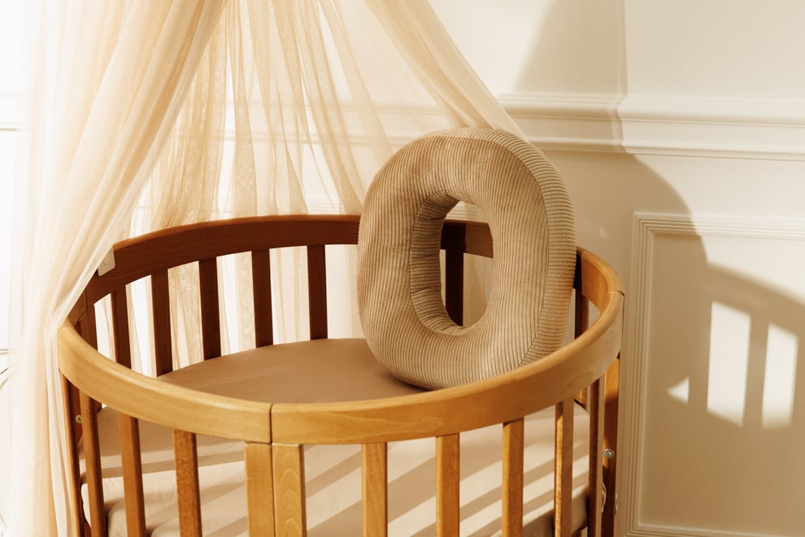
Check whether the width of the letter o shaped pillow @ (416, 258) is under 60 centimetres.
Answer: yes
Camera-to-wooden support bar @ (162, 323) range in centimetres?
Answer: Looking through the camera, the wooden support bar @ (162, 323) is about 206 centimetres away.
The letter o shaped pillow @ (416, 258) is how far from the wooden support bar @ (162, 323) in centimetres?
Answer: The distance separating the wooden support bar @ (162, 323) and the letter o shaped pillow @ (416, 258) is roughly 41 centimetres.
